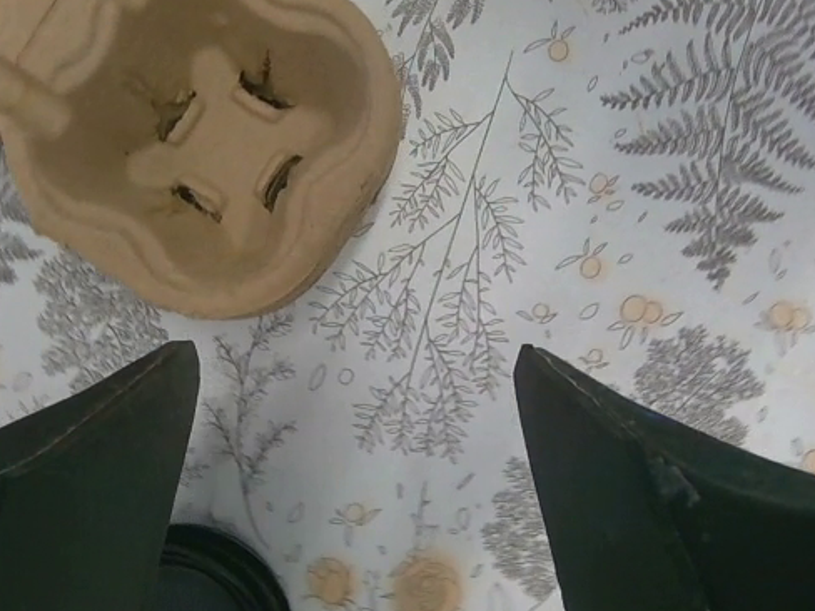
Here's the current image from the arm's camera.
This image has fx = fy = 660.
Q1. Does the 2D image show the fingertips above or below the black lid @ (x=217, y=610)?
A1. above

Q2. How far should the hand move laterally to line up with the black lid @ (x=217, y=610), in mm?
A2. left by 50

